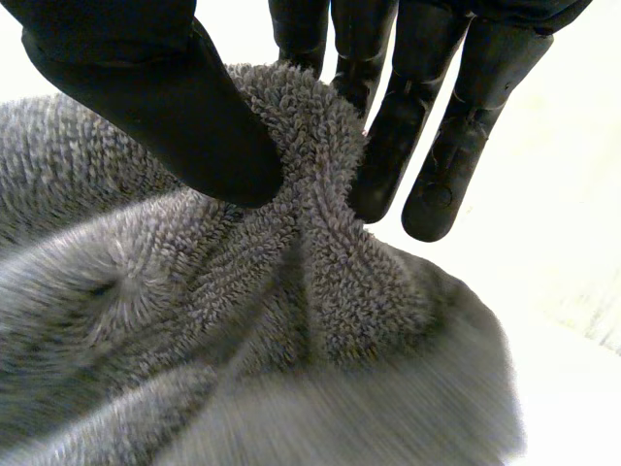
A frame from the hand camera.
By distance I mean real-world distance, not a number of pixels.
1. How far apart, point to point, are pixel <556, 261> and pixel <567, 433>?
Estimated: 10.5in.
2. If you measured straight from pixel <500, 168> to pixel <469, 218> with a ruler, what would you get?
Best guess: 3.3in.
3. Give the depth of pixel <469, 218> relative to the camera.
Close to 22.7in.
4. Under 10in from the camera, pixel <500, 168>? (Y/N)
N
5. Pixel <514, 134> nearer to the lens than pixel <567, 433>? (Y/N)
N
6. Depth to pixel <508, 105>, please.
Roughly 21.0in.
